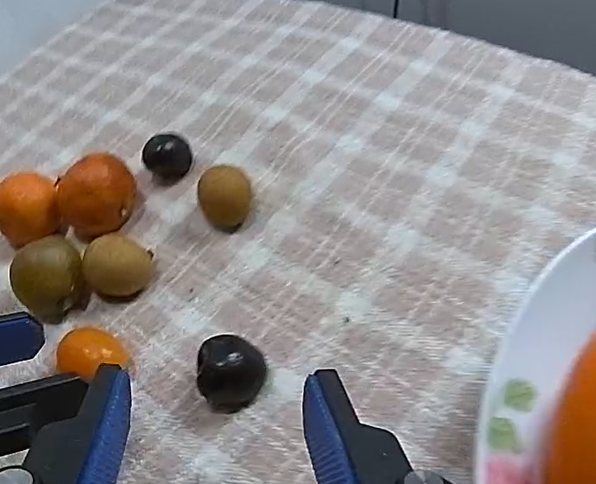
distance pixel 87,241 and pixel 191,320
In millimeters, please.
approx. 76 mm
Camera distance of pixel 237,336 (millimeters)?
approx. 183 mm
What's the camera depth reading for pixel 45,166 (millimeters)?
approx. 286 mm
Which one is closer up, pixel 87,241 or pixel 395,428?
pixel 395,428
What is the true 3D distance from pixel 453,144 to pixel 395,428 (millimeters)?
approx. 139 mm
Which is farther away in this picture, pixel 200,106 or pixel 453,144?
pixel 200,106
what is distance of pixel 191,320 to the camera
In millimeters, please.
approx. 207 mm
